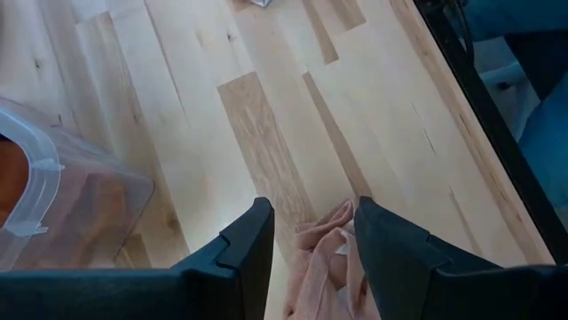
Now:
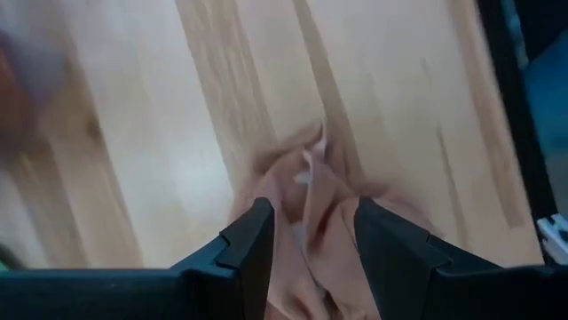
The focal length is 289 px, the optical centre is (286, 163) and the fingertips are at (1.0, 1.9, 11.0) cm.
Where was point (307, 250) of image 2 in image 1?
[353, 312]
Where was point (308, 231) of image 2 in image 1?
[352, 295]
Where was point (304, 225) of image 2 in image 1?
[348, 290]
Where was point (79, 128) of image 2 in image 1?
[162, 223]
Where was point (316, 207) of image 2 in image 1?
[355, 274]
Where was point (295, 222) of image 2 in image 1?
[340, 288]
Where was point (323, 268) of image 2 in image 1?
out of view
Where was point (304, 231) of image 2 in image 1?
[349, 295]
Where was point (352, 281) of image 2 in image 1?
out of view
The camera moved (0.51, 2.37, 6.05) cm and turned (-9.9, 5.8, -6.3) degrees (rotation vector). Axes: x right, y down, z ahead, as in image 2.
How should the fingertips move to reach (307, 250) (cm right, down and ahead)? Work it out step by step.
In image 1: (353, 312)
Lens distortion: small
With the camera's turn undone = (353, 312) rotated by (9.9, -5.8, 6.3) degrees = (307, 256)
Shift in y = 256 - 250 = 6 px, too small to triangulate
Estimated depth ≈ 19.1 cm
Right of the camera = (x - centre x) * depth / focal length = (307 - 286) * 19.1 / 289 = 1.4 cm
Down from the camera = (y - centre y) * depth / focal length = (250 - 163) * 19.1 / 289 = 5.7 cm
Offset = (right, down, depth) - fingertips = (1.4, 5.7, 19.1) - (1.0, 1.9, 11.0) = (0.4, 3.8, 8.1) cm
Between the fingers? no
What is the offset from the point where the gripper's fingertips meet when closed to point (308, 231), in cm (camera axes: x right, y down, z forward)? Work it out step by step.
In image 1: (352, 295)
Lens distortion: small, but the shift is too small to rely on once the turn is undone
Estimated depth ≈ 18.9 cm
Right of the camera = (x - centre x) * depth / focal length = (308 - 286) * 18.9 / 289 = 1.4 cm
Down from the camera = (y - centre y) * depth / focal length = (231 - 163) * 18.9 / 289 = 4.4 cm
Offset = (right, down, depth) - fingertips = (1.4, 4.4, 18.9) - (1.0, 1.9, 11.0) = (0.4, 2.5, 7.9) cm
Between the fingers? no
